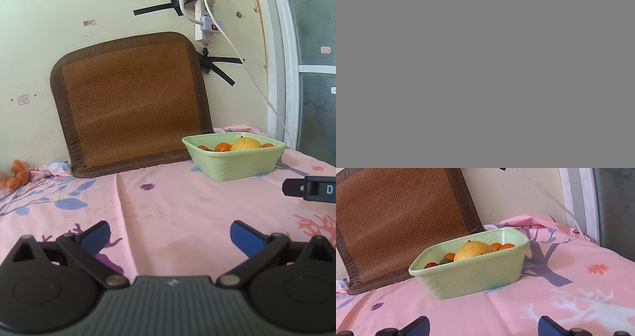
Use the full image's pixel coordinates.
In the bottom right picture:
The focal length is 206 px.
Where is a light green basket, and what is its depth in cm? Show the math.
Pixel: (471, 276)
Edge pixels: (418, 279), (529, 247)
Apparent span = √((529 - 418)² + (279 - 247)²) = 116 px
Real span ≈ 15.6 cm
Distance = focal length × real span / apparent span = 206 × 15.6 / 116 = 27.7 cm
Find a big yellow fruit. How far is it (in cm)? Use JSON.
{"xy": [472, 250], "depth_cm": 27.1}
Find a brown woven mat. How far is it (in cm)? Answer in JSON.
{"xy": [397, 210], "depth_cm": 45.9}
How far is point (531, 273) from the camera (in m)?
0.30
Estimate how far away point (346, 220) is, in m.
0.45
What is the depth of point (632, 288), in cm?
19.4
